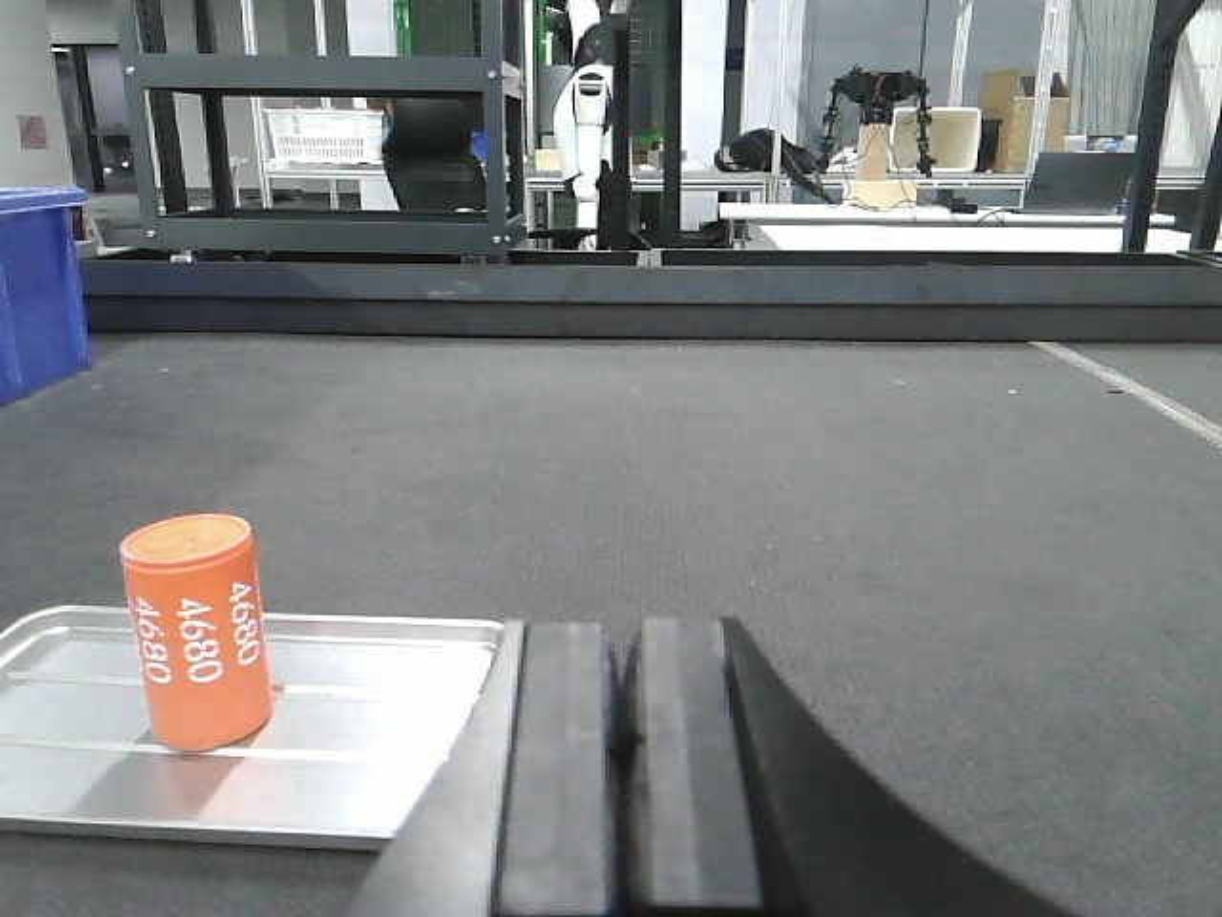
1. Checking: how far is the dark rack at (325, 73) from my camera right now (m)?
1.612 meters
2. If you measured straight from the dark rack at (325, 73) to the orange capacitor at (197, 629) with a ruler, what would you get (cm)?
145.9 centimeters
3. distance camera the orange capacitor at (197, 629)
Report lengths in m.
0.362 meters
